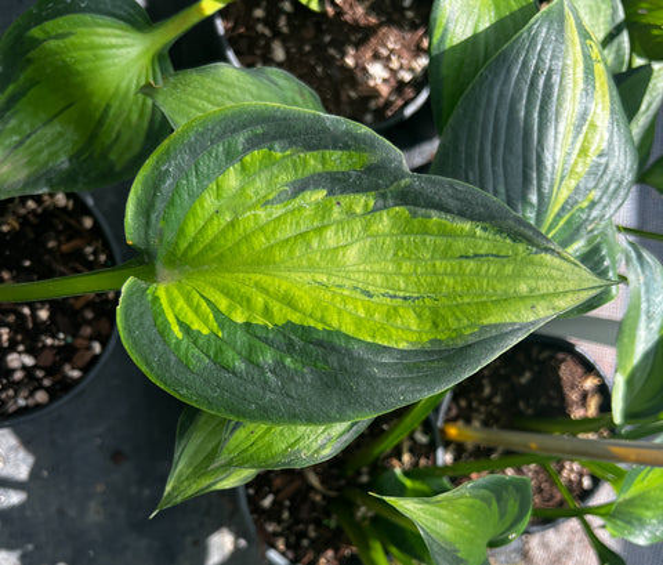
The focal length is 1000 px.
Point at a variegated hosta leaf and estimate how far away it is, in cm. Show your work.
Pixel: (322, 270)
Edges: (127, 236), (604, 286)
Size in pixels = √((604 - 127)² + (286 - 236)²) = 480 px
Actual size ≈ 15.6 cm
Distance from the camera = focal length × actual size / size in pixels = 1000 × 15.6 / 480 = 32.5 cm
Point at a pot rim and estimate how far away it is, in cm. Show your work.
Pixel: (379, 125)
Edges: (218, 36), (415, 113)
Size in pixels = √((415 - 218)² + (113 - 36)²) = 212 px
Actual size ≈ 10.5 cm
Distance from the camera = focal length × actual size / size in pixels = 1000 × 10.5 / 212 = 49.5 cm
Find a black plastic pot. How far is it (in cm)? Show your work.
Pixel: (546, 346)
Edges: (526, 531), (569, 341)
Size in pixels = √((569 - 526)² + (531 - 341)²) = 195 px
Actual size ≈ 10.0 cm
Distance from the camera = focal length × actual size / size in pixels = 1000 × 10.0 / 195 = 51.3 cm
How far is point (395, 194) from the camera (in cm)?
32.7
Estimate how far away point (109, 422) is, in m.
0.513
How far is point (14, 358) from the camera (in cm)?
45.7
